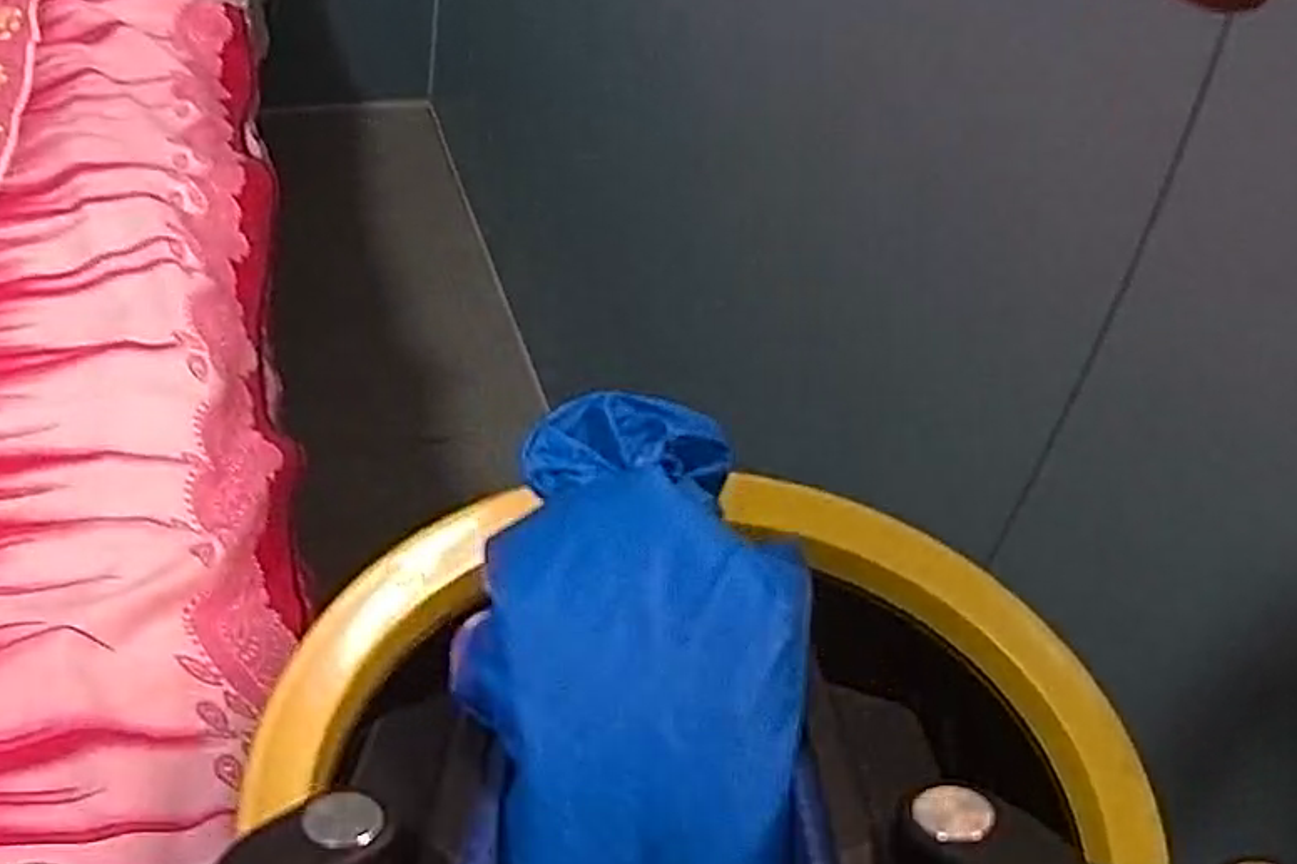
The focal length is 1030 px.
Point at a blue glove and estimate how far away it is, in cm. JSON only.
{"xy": [640, 741], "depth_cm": 8.7}
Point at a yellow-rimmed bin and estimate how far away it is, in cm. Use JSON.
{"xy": [975, 574], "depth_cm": 35.1}
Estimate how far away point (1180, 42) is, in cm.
34.3
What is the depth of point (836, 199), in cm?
59.7
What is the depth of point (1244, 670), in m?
0.339
